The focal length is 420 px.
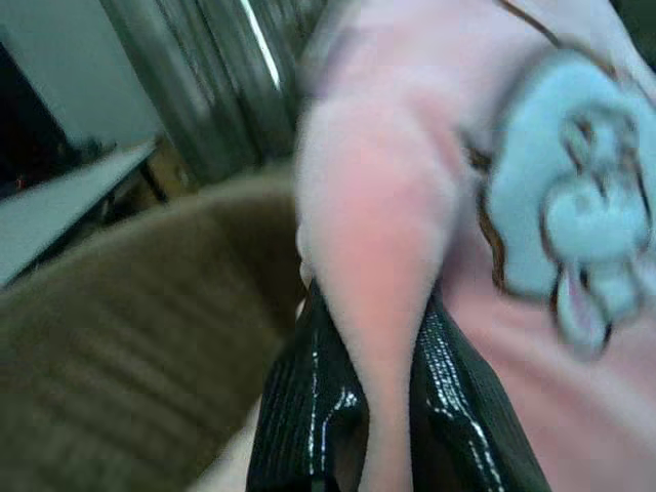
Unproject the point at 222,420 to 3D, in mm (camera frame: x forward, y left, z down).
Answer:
(576, 149, 241)

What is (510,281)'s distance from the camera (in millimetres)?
102

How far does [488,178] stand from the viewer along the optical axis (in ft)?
0.328

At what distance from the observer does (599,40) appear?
0.367 ft

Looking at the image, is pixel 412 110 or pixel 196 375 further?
pixel 196 375

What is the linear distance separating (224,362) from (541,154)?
569 mm

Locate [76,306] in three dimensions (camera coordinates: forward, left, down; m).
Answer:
(0.538, 0.327, 0.079)

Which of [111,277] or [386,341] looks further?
[111,277]

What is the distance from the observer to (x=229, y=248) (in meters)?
0.619

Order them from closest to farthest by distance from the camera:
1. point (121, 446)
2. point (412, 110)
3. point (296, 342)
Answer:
point (296, 342), point (412, 110), point (121, 446)

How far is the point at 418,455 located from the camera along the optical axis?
6.3cm

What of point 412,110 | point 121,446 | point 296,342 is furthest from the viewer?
point 121,446

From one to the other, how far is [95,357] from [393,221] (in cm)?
56.5

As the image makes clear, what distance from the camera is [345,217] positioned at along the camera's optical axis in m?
0.077

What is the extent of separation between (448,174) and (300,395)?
5.5cm

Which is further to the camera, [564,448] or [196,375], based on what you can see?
[196,375]

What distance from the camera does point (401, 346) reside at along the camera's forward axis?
0.066 meters

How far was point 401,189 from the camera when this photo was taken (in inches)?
3.15

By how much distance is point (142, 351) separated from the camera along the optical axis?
21.82 inches

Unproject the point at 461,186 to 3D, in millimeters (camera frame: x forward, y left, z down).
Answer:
(92, -29, -13)

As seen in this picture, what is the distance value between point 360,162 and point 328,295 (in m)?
0.028

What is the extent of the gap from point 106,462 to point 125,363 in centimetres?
11.4
